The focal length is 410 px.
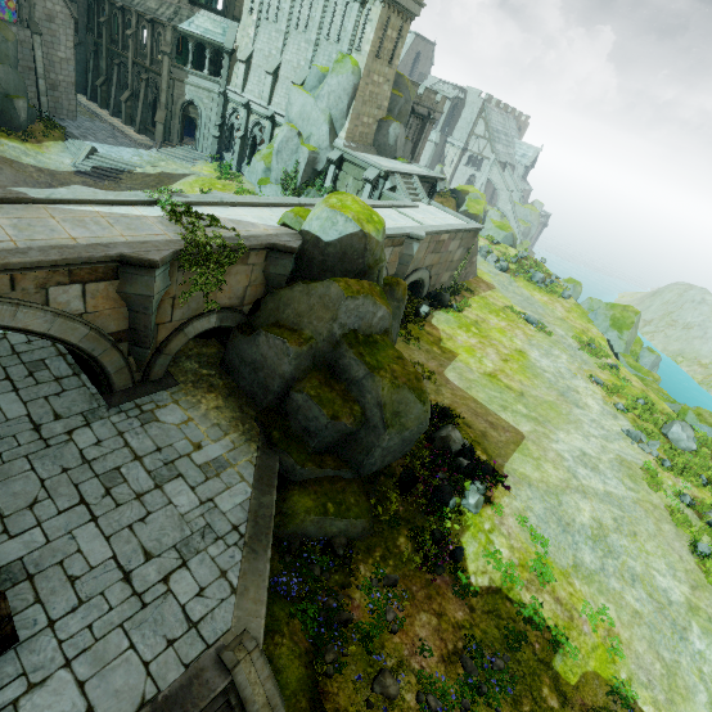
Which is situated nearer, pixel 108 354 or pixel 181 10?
pixel 108 354

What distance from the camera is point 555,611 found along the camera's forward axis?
12.8 m

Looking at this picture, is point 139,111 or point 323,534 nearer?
point 323,534

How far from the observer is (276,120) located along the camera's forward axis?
31.5 meters

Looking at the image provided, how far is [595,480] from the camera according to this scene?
17.7 m

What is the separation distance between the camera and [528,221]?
6724 cm

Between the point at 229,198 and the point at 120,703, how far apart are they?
50.4 feet

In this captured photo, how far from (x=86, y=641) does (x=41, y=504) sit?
3.46m

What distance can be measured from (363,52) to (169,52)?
1695 centimetres

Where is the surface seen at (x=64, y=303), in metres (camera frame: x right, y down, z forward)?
(-7.32, -1.31, 9.97)

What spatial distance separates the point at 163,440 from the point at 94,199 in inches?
302

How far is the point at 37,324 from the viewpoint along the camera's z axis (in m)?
9.63

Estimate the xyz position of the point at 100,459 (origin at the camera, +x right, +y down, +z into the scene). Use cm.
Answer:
(-700, 283, 1101)

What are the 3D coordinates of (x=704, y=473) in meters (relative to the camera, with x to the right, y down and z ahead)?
(16.91, 5.69, 20.91)

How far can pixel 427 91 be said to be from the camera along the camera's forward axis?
3656cm

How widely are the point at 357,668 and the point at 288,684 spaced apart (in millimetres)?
1849

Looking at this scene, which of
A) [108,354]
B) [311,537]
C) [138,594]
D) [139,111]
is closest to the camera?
[138,594]

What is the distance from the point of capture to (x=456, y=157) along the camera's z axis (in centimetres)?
6676

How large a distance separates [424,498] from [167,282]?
1069 centimetres

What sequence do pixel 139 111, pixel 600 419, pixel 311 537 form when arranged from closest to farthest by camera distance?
pixel 311 537
pixel 600 419
pixel 139 111

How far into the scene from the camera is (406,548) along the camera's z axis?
12.9 m

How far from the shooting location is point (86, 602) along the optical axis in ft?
27.7

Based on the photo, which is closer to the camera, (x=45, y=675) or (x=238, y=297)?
(x=45, y=675)
